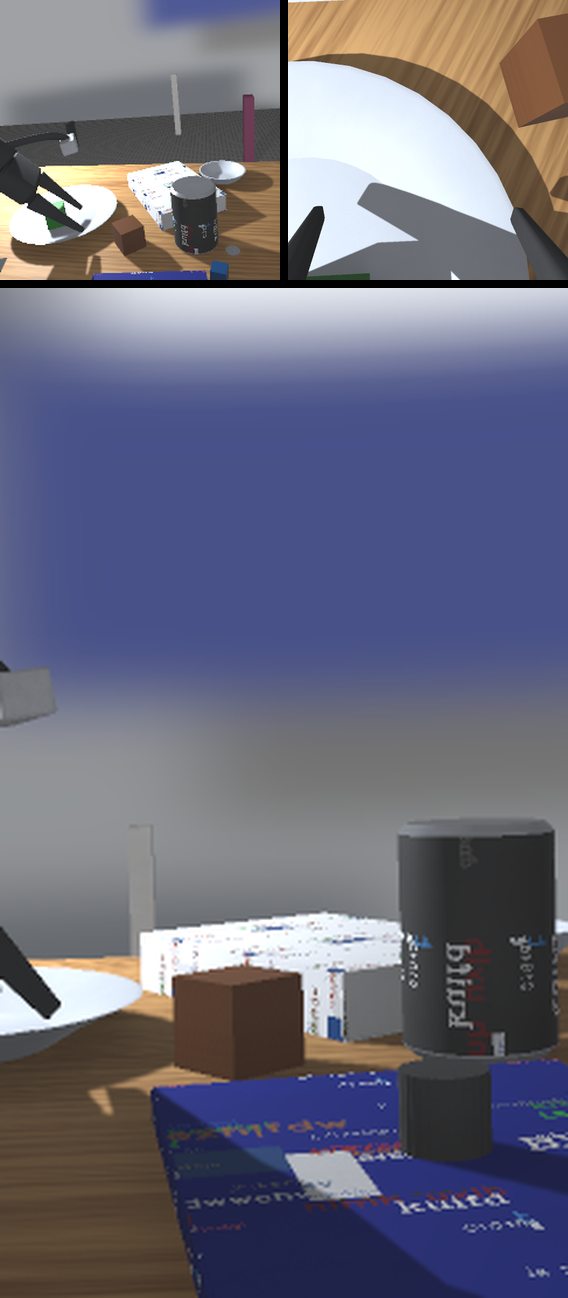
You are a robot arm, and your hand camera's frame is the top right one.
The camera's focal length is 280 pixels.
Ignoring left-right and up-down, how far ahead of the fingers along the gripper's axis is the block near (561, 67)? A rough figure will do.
3 centimeters

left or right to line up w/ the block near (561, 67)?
right

